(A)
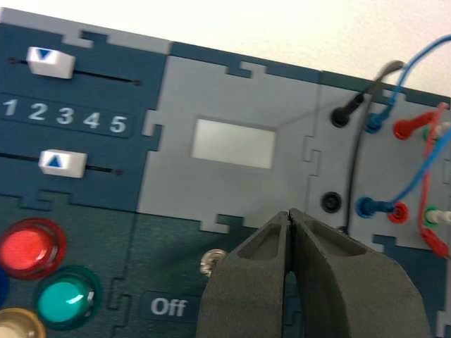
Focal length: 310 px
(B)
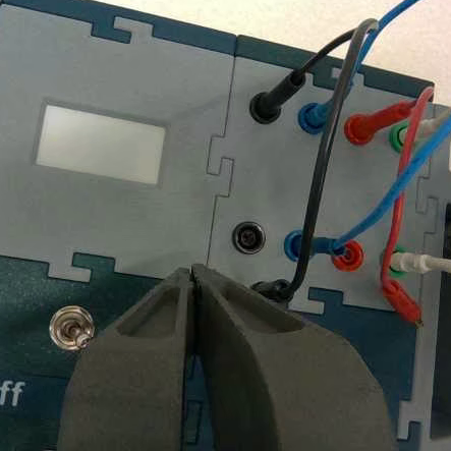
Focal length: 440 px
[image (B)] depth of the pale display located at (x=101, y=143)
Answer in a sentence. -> It's roughly 174 millimeters from the lens.
